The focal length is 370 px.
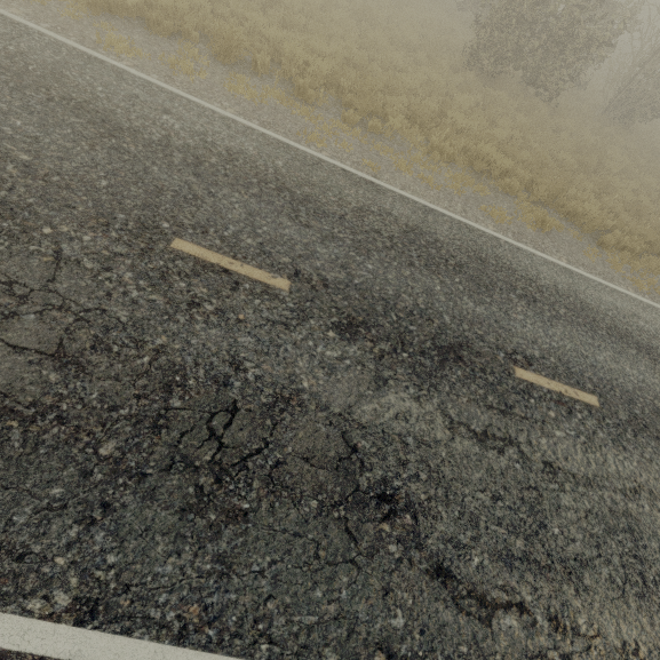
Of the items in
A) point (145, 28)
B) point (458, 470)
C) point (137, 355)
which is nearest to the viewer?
point (137, 355)

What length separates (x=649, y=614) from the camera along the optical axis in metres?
4.01

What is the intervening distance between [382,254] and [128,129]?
422 cm

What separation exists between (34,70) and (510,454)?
8.59m

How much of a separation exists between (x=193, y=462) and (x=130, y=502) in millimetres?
539

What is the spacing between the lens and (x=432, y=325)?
5267 mm

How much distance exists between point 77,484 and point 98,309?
1664 mm

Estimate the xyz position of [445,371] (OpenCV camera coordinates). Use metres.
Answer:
(1.53, 0.54, 4.86)

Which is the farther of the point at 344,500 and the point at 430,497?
the point at 430,497

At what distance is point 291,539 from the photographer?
10.6 feet

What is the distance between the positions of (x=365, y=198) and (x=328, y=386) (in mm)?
3985

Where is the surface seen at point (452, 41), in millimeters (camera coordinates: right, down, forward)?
(5210, -12288, 15408)

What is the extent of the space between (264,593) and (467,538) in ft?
6.83

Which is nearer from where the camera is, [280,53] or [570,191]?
[280,53]

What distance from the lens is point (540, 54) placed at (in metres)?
14.0

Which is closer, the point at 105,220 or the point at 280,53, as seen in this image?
the point at 105,220

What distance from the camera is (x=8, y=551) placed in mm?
2604

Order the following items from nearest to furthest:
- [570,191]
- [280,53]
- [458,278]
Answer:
[458,278] < [280,53] < [570,191]

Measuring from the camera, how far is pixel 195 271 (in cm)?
434

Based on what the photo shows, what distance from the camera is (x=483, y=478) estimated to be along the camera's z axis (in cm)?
418

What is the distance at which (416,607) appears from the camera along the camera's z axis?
10.8 ft

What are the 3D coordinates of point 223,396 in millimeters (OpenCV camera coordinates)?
(-1064, 660, 3668)

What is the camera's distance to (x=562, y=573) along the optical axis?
3918 millimetres
